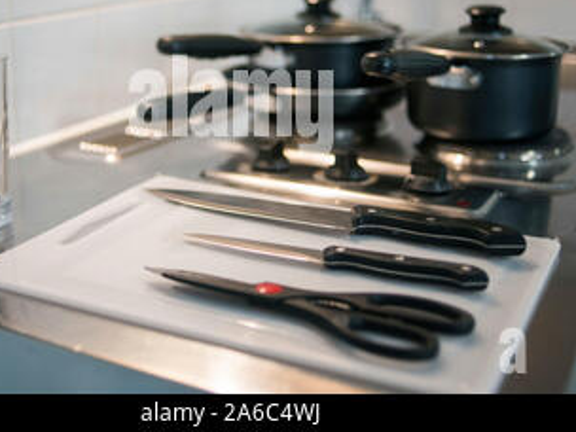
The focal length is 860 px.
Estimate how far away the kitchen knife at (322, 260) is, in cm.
58.5
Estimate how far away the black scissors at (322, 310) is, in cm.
50.8
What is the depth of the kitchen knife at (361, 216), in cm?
66.2
